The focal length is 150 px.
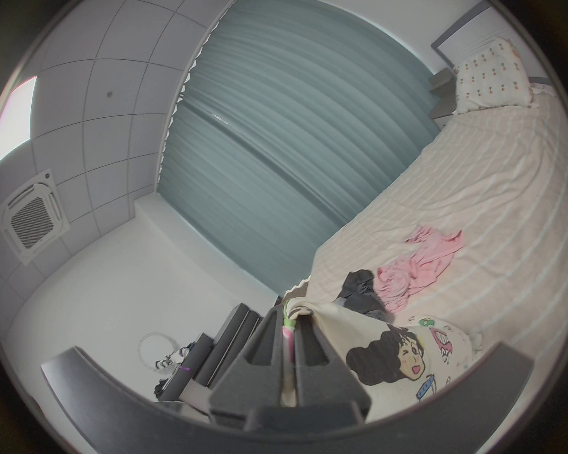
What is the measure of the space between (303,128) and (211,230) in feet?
6.019

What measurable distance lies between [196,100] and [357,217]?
84.43 inches

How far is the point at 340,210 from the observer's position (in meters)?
1.477

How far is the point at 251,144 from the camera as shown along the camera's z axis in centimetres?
143.0

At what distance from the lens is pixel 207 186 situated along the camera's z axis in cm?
183.5

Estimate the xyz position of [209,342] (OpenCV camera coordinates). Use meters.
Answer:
(-0.873, 1.362, 1.432)

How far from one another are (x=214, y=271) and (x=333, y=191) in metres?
1.900

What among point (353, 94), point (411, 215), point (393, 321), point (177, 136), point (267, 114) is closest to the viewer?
point (393, 321)

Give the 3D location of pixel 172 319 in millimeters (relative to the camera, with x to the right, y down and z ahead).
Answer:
(-1503, 1251, 1592)

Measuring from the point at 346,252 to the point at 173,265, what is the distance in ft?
8.107

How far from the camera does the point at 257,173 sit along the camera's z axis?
156.5cm

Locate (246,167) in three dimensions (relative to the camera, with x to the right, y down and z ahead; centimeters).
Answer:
(-40.2, -64.1, 156.5)

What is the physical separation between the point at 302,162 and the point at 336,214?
620 mm

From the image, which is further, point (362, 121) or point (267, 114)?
point (267, 114)

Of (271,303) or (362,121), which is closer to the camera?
(362,121)

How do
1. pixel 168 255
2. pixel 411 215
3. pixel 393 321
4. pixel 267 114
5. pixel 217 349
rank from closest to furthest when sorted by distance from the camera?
1. pixel 393 321
2. pixel 411 215
3. pixel 267 114
4. pixel 217 349
5. pixel 168 255

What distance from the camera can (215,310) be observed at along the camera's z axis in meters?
2.048

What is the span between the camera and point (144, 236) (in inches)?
78.99

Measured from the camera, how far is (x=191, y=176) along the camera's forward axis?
1.842 meters

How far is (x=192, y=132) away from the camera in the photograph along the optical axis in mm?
1530

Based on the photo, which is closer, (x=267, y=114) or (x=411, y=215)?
(x=411, y=215)

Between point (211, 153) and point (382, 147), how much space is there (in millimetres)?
1784

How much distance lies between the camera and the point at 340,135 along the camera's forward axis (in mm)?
1163
